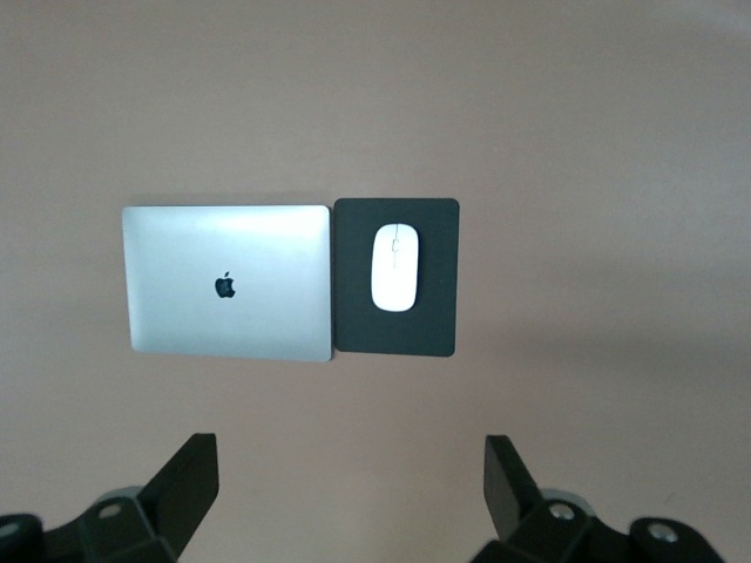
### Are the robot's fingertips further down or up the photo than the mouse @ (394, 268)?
down

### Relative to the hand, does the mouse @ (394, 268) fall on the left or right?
right

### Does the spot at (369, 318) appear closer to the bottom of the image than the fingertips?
no

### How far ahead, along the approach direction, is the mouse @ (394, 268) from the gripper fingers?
43.6 centimeters

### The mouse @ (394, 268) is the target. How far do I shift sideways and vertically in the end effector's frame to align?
right: 3.0 centimeters, then up: 4.8 centimeters

